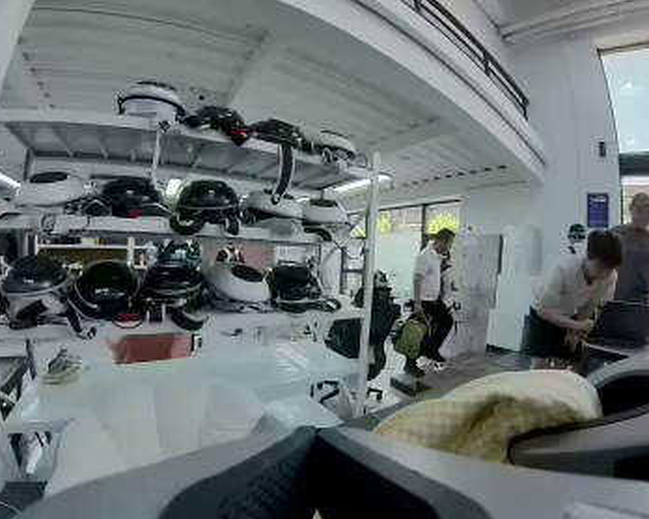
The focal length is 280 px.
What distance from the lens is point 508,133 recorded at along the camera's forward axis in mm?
2586

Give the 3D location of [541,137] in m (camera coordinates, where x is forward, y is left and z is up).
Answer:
(3.310, -3.000, 1.764)

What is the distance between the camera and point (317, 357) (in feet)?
5.799

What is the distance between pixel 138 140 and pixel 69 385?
4.220 ft

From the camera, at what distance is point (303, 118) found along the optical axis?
2.916 m

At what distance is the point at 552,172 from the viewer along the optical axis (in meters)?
3.247

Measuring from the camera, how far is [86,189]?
999 mm

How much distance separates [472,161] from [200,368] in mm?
4290

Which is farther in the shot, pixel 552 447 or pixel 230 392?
pixel 230 392

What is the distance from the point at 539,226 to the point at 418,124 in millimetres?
2211

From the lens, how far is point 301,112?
2.801 m

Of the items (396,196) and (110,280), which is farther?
(396,196)

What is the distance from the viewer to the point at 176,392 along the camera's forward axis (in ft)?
3.128

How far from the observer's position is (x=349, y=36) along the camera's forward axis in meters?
1.456

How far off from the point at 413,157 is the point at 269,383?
147.35 inches

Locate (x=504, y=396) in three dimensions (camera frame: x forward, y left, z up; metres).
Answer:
(0.127, -0.098, -0.071)

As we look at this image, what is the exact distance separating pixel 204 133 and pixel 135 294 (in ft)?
2.529

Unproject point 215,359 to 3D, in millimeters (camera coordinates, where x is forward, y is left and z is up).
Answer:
(1627, 689, -622)

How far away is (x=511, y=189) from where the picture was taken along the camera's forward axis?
377.5cm

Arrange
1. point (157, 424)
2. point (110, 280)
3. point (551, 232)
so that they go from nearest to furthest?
point (157, 424) < point (110, 280) < point (551, 232)

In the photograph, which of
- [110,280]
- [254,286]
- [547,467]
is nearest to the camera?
[547,467]

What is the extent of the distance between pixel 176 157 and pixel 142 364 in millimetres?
1230

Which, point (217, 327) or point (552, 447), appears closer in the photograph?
point (552, 447)
